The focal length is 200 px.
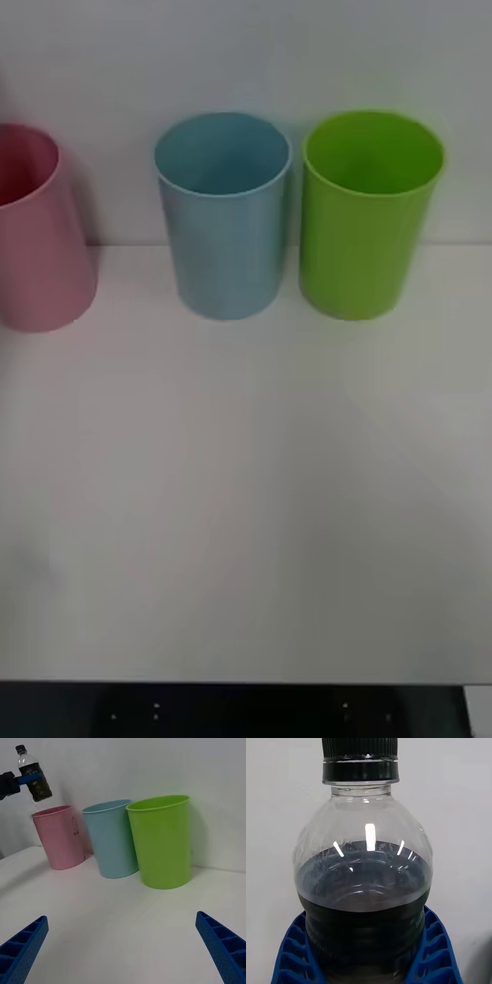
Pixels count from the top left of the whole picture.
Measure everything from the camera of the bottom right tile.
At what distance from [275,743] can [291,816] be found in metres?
0.077

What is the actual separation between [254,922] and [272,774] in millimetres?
191

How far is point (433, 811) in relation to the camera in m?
0.236

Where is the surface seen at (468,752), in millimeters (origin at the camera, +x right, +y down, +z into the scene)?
(112, -123, 218)

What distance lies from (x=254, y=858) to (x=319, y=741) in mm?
155

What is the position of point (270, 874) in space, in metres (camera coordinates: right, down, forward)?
(-0.121, 0.017, 0.248)

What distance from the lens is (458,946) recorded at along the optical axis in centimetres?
31.8

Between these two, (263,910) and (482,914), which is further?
(482,914)

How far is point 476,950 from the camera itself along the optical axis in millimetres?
325

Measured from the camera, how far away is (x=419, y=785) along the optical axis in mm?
224

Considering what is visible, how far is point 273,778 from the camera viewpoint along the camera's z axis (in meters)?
0.213

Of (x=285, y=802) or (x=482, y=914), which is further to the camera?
(x=482, y=914)

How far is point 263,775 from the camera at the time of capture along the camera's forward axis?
0.211m

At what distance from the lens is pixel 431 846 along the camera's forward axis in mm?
252

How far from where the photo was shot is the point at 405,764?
215mm

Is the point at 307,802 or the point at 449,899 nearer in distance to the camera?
the point at 307,802

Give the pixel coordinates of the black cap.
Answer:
[360, 743]

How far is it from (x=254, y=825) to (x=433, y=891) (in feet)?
0.786
